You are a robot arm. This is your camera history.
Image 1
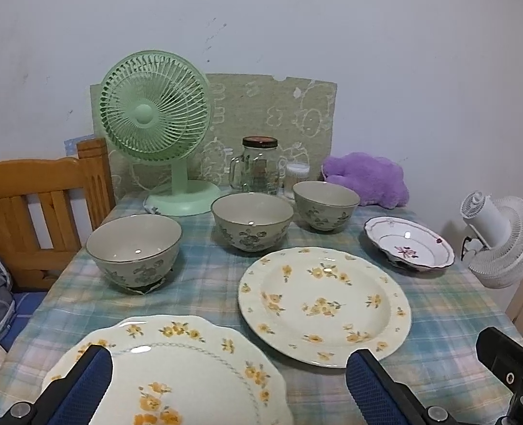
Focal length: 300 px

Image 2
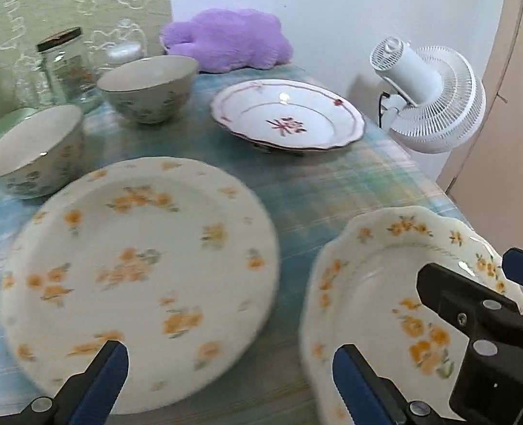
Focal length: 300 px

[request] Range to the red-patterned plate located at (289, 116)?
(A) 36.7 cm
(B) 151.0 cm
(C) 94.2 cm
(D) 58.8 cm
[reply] A
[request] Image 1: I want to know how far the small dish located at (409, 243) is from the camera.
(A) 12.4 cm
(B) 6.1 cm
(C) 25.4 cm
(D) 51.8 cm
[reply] D
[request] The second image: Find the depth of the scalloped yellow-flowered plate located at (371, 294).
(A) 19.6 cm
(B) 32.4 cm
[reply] A
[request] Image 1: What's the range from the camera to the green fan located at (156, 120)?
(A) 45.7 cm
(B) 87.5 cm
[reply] A
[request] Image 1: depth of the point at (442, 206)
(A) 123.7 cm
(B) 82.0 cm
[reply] B
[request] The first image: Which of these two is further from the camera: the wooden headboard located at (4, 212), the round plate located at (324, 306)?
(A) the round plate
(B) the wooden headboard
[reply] B
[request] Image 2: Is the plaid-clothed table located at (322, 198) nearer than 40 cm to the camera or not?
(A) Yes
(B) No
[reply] A
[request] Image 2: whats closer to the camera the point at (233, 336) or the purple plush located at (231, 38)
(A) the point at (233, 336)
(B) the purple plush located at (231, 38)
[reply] A
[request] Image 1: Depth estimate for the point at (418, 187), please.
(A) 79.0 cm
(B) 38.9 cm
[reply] A
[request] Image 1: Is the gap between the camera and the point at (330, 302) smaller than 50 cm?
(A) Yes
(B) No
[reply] A
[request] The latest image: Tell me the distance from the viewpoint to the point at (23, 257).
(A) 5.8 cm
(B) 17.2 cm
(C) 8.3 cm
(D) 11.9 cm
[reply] B
